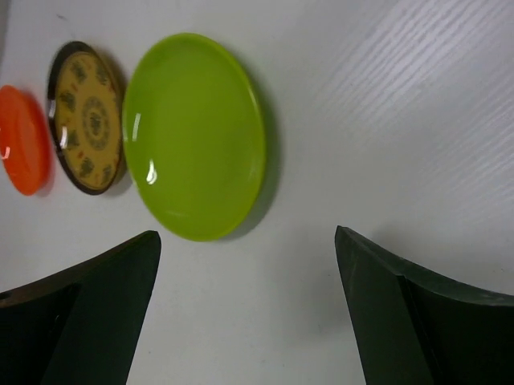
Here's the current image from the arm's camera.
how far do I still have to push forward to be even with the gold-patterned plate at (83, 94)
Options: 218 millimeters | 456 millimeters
218 millimeters
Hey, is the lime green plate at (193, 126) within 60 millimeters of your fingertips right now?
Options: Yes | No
No
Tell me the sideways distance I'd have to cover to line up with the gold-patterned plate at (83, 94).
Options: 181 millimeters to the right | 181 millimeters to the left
181 millimeters to the left
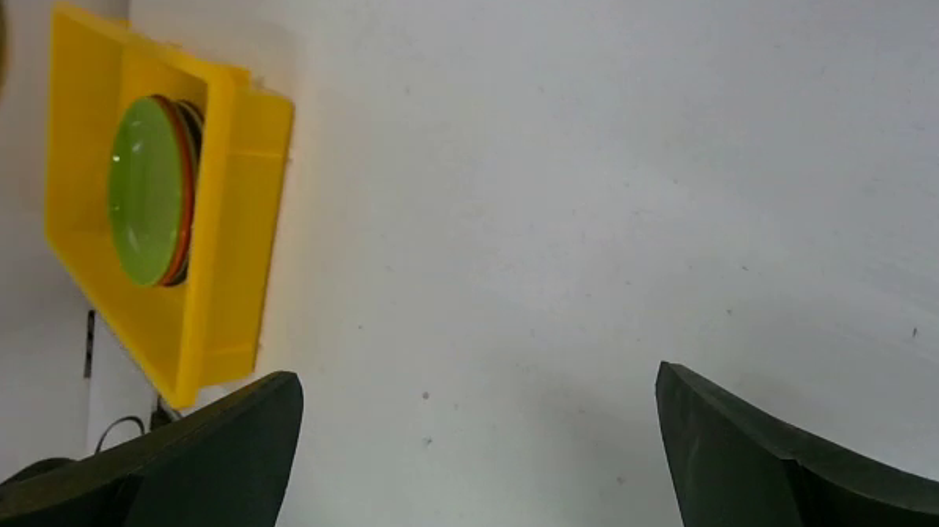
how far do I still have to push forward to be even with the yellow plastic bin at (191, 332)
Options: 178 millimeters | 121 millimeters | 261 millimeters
178 millimeters
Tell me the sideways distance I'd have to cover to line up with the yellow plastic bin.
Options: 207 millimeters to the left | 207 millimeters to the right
207 millimeters to the left
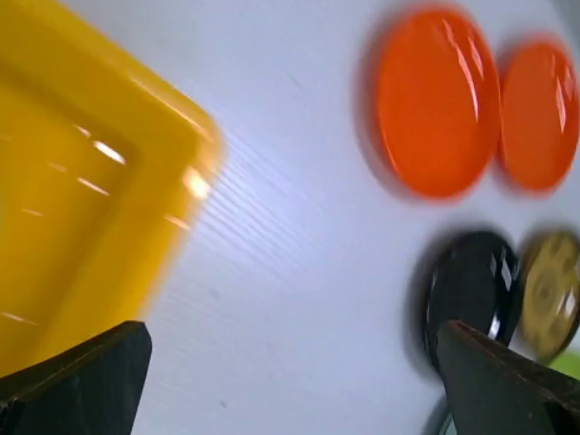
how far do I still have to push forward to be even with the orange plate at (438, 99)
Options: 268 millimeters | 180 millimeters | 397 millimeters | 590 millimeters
268 millimeters
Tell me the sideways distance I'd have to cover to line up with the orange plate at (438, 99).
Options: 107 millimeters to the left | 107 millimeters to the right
107 millimeters to the right
